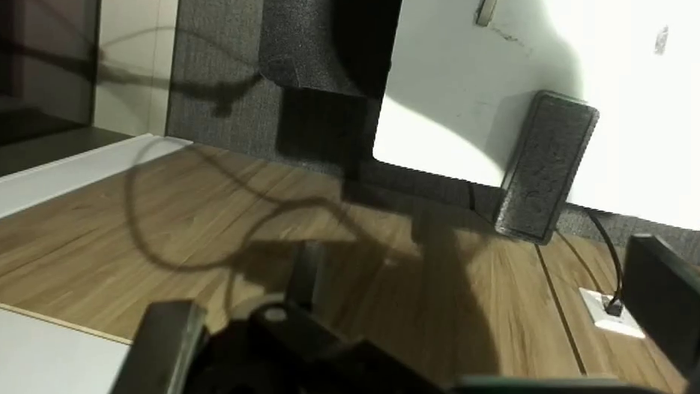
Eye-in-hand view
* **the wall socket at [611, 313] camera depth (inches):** 38
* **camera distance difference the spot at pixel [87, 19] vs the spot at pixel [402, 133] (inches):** 42
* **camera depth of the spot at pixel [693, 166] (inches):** 18
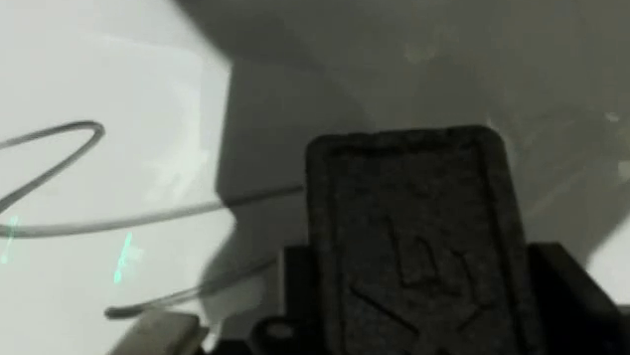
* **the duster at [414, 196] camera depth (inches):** 7
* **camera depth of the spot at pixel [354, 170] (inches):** 7
